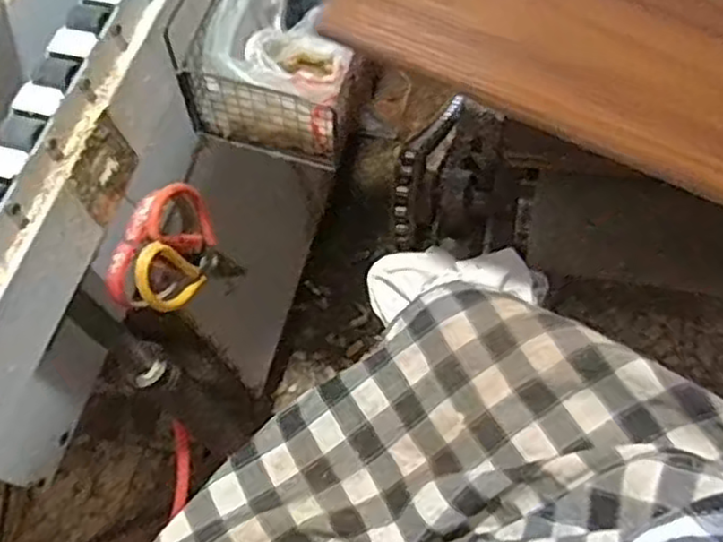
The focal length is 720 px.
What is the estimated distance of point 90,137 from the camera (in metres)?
0.507

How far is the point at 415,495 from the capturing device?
0.549 meters

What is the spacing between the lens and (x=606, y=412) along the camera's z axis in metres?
0.511

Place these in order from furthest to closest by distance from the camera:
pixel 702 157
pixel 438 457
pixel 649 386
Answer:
pixel 438 457 → pixel 649 386 → pixel 702 157

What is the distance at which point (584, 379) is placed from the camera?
1.686 ft

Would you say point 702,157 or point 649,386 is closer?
point 702,157

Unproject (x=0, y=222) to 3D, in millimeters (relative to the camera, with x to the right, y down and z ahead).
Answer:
(-217, -29, 449)

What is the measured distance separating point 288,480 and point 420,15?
14.88 inches

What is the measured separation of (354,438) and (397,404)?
4.8cm

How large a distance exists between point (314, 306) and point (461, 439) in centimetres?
86.9

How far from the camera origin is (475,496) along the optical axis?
512 mm

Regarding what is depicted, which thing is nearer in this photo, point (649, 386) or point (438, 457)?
point (649, 386)

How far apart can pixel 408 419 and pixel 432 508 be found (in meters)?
0.077

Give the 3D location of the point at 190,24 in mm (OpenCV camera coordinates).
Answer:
(-138, -202, 596)

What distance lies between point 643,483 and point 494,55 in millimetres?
296

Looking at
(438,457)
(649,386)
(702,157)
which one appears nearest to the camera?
(702,157)

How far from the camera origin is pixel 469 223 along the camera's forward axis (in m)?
0.722

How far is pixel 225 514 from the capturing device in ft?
1.918

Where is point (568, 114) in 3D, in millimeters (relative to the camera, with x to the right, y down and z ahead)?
(134, -101, 452)

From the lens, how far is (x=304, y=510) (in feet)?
1.864

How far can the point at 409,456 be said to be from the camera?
579mm

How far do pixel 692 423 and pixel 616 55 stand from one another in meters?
0.259
